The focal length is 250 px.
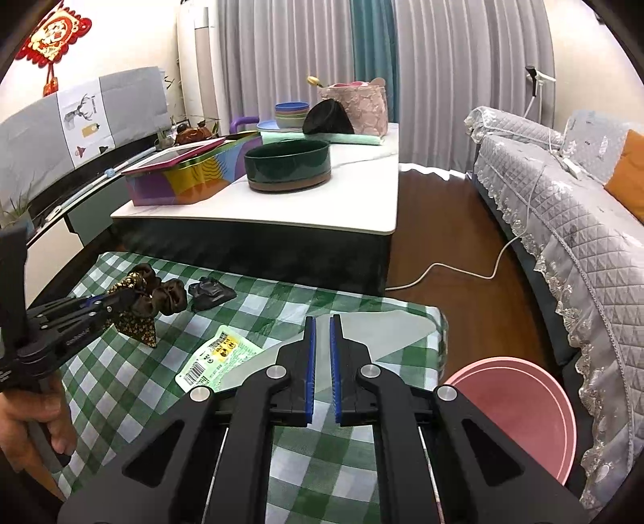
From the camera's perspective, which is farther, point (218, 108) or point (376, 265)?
point (218, 108)

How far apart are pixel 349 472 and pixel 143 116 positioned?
1922 millimetres

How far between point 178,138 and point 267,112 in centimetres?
165.1

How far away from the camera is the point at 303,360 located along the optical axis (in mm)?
86

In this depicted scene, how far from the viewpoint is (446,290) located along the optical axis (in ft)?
2.371

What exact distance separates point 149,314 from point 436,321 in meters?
0.333

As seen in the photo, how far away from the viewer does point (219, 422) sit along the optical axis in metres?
0.061

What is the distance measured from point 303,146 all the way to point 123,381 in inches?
18.57

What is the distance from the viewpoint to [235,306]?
315 mm

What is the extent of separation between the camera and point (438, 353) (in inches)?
9.58

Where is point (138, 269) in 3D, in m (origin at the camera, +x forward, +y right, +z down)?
(0.220, -0.203, 0.006)

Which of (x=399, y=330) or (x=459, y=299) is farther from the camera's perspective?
(x=459, y=299)

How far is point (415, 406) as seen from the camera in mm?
66

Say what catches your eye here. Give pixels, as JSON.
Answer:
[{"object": "pink bin", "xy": [519, 407]}]

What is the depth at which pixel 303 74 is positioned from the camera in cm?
152.0

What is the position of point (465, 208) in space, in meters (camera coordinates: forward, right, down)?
(1.178, 0.792, -0.310)

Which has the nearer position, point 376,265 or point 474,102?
point 376,265

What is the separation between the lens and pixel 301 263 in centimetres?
31.5
